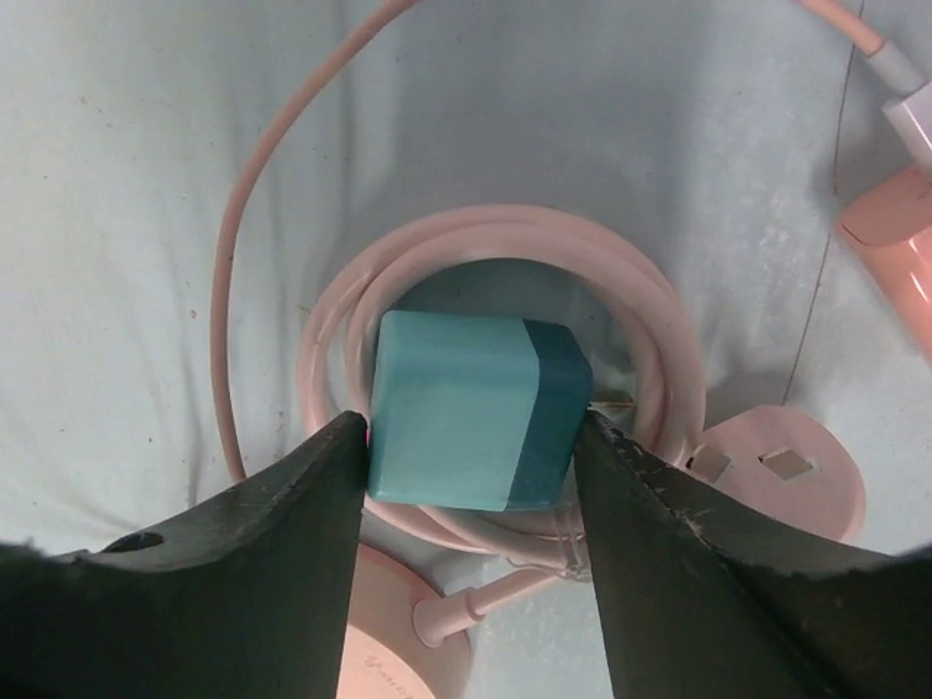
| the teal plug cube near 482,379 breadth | 4.5 centimeters |
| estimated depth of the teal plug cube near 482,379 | 12.8 centimeters |
